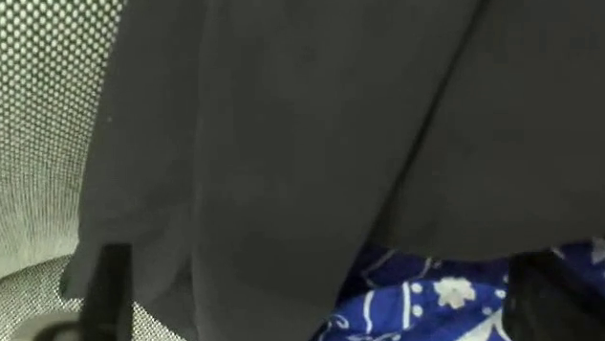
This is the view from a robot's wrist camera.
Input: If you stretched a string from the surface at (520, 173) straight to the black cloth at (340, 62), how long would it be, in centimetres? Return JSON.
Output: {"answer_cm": 4.5}
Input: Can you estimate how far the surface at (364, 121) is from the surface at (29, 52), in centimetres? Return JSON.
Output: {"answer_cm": 8.5}
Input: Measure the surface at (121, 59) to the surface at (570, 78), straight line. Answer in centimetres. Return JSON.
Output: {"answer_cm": 9.5}
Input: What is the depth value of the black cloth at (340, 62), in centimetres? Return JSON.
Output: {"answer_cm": 14.4}
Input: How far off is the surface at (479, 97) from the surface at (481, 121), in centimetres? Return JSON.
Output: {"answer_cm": 0.5}
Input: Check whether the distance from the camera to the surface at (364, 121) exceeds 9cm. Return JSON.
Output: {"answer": true}
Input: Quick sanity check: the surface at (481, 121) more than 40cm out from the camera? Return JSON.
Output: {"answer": false}
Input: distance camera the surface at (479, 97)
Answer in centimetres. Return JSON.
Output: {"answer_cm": 15.0}
